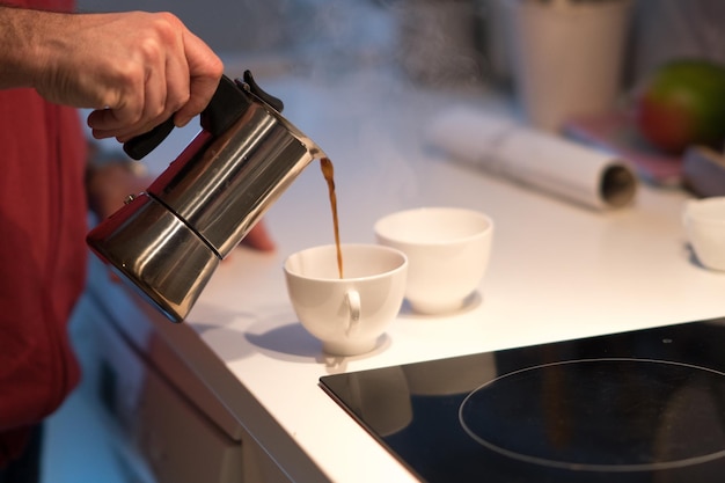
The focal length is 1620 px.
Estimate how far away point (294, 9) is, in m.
2.115
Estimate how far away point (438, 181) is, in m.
1.622
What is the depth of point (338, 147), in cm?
176.6
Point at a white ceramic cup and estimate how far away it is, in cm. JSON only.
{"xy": [346, 295], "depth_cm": 110.2}
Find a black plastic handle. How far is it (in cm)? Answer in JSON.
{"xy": [209, 119], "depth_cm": 110.2}
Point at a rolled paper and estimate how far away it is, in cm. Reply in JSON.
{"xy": [534, 158], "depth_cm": 157.2}
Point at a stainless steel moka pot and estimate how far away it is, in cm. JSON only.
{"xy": [203, 196], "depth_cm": 109.4}
